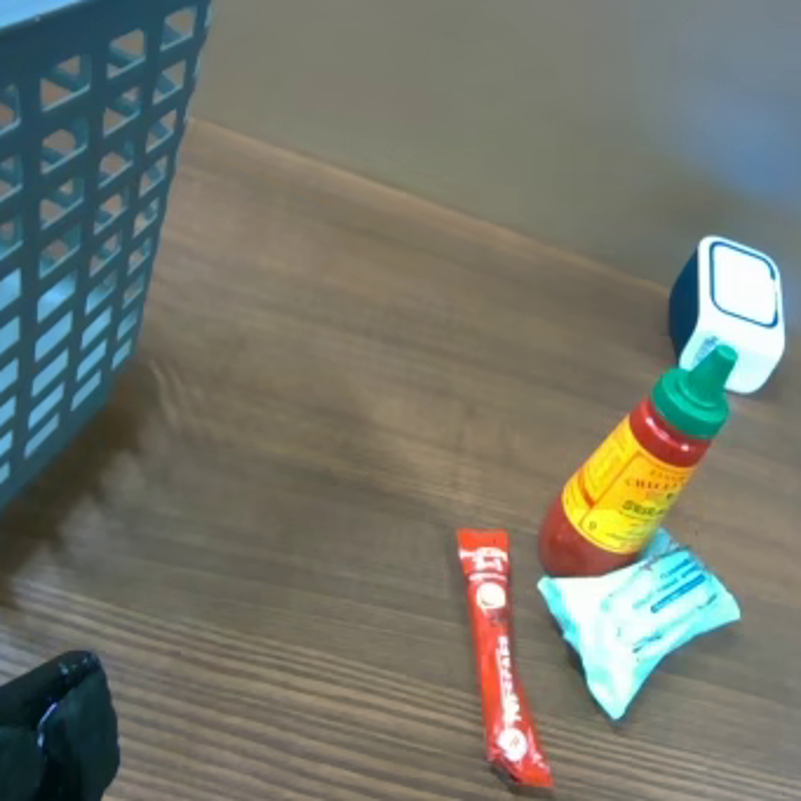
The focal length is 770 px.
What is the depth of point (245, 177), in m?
0.67
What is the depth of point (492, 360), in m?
0.61
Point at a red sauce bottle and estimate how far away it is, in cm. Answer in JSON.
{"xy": [618, 494], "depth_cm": 43.0}
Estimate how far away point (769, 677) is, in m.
0.49
